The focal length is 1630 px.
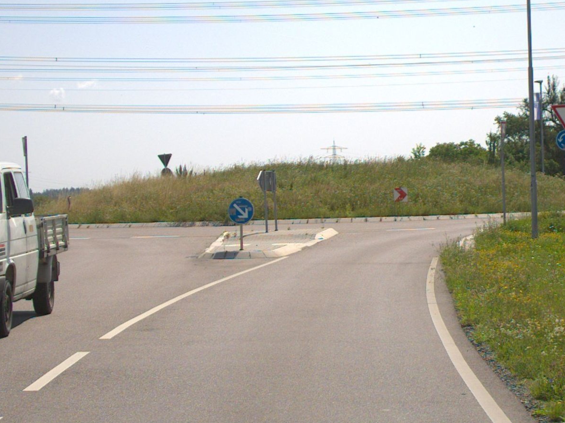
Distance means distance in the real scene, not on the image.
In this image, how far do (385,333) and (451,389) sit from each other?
507cm

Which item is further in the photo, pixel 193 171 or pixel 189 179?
pixel 193 171

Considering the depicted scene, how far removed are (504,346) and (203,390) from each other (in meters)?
3.88

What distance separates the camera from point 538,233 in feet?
122

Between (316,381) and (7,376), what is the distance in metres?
2.63

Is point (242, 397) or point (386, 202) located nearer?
point (242, 397)

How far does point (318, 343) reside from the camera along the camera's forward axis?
1633cm

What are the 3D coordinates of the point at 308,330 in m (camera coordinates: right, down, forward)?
(0.28, 1.29, 17.83)

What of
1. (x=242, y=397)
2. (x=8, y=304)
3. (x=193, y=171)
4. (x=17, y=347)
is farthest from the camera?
(x=193, y=171)

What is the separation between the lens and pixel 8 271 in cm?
1740

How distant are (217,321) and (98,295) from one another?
18.2ft

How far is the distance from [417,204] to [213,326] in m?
39.9

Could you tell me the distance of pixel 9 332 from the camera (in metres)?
17.9

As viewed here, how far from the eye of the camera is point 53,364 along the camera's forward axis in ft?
47.8

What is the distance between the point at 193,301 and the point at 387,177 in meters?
39.5

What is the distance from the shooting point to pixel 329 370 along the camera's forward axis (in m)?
13.9

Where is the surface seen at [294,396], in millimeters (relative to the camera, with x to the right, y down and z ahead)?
(90, 1374, 12201)

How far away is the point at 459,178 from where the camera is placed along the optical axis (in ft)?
203

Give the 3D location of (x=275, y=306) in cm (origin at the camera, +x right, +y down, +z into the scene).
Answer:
(-9, 124, 2146)

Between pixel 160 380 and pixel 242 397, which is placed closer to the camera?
pixel 242 397

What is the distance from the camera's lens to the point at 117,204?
201ft

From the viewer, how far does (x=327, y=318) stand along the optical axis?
19.2 metres

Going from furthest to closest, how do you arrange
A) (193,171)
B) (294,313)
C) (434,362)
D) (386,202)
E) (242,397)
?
(193,171), (386,202), (294,313), (434,362), (242,397)
